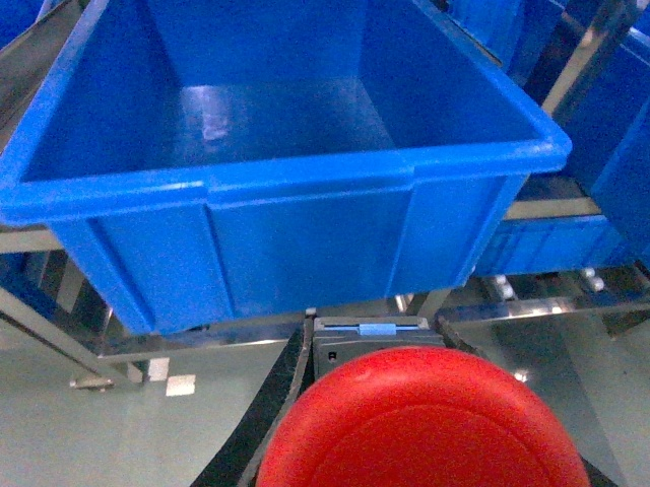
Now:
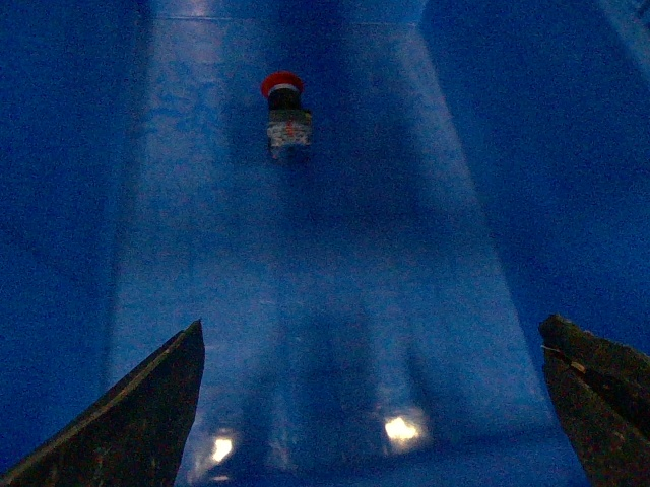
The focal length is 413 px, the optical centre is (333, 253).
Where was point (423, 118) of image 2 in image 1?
[363, 123]
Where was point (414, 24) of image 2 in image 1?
[360, 78]
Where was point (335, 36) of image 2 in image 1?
[303, 85]
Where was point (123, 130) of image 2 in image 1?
[158, 139]
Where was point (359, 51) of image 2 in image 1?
[319, 92]
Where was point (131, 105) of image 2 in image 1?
[164, 129]
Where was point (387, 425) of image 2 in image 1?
hidden
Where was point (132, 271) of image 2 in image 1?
hidden
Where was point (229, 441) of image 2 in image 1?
hidden
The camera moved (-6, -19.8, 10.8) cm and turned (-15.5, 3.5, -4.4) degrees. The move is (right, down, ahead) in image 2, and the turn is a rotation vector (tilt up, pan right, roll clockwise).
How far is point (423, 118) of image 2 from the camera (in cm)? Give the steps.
Same point in image 1: (363, 123)
Lens distortion: small
Without the rotation = (363, 123) rotated by (15.5, -3.5, 4.4) degrees = (356, -12)
Shift in y = -12 - 118 = -130 px
Pixels from centre = -12 - 253 = -265 px
Depth = (focal length * move down - pixels from centre * move ahead) / shift = (413 * (-19.8) - (-265) * 10.8) / (-130) = (-8177.4 - (-2862)) / (-130) = -5315.4 / (-130) = 40.9 cm
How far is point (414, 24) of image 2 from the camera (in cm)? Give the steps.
Same point in image 1: (360, 78)
Lens distortion: small
Without the rotation = (360, 78) rotated by (15.5, -3.5, 4.4) degrees = (358, -72)
Shift in y = -72 - 24 = -96 px
Pixels from centre = -72 - 253 = -325 px
Depth = (focal length * move down - pixels from centre * move ahead) / shift = (413 * (-19.8) - (-325) * 10.8) / (-96) = (-8177.4 - (-3510)) / (-96) = -4667.4 / (-96) = 48.6 cm
